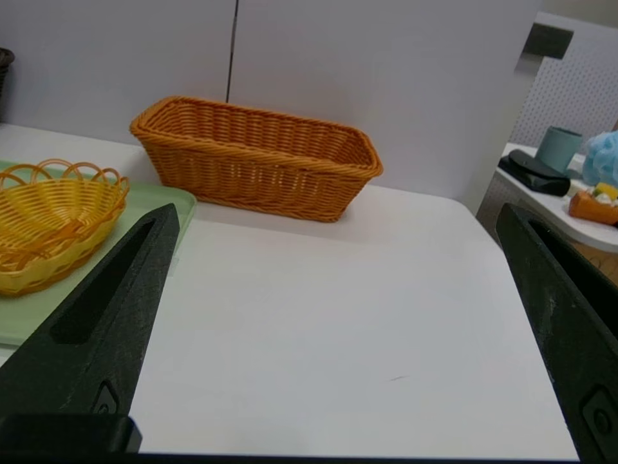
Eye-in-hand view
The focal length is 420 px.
What's the depth of the surface at (219, 428) in this frame?
Options: 6 inches | 10 inches
Answer: 10 inches
Tell me the distance between the surface at (152, 205) and the surface at (311, 235).
Options: 4 inches | 7 inches
Answer: 7 inches
how far away is the surface at (360, 439) from the surface at (257, 256)
Options: 8 inches | 4 inches
Answer: 8 inches
What's the spatial distance between the surface at (455, 232) and the surface at (597, 199)?
Options: 21 inches | 13 inches
Answer: 13 inches
Under 12 inches from the camera, the surface at (455, 232)?
Options: Yes | No
Answer: No
I want to know how far the surface at (152, 205) is from the camera.
Options: 38 inches | 19 inches
Answer: 19 inches
Which is the closer of the two, the surface at (597, 199) or the surface at (311, 235)?
Options: the surface at (311, 235) | the surface at (597, 199)
Answer: the surface at (311, 235)
Checking: how far is the surface at (360, 439) from my camera right now?
Options: 5 inches | 7 inches | 11 inches
Answer: 11 inches
